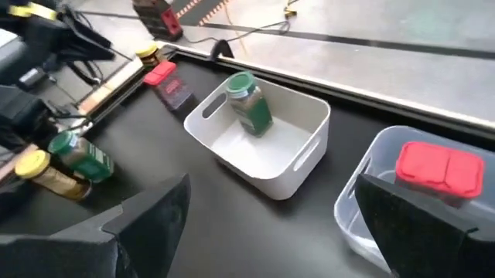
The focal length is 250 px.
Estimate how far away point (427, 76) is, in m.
1.564
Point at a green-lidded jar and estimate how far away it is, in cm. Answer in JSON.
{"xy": [247, 104], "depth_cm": 37.6}
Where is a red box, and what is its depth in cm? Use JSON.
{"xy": [441, 170], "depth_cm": 23.5}
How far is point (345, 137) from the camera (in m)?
0.393
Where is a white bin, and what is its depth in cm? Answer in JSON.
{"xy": [310, 154], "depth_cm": 33.3}
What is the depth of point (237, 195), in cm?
38.6
